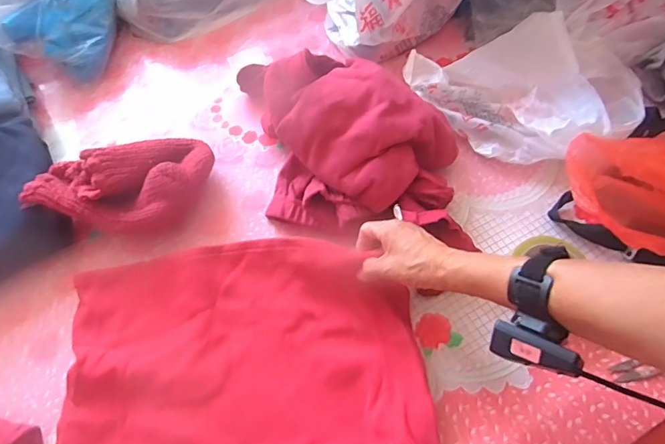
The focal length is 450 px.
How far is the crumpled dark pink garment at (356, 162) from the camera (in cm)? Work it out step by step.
Opposite edges: (239, 72), (477, 250)
Real span ≈ 41.8 cm
Apparent span = sqrt((477 - 239)^2 + (250 - 72)^2) = 297 px
Distance = focal length * real span / apparent span = 450 * 41.8 / 297 = 63.3 cm
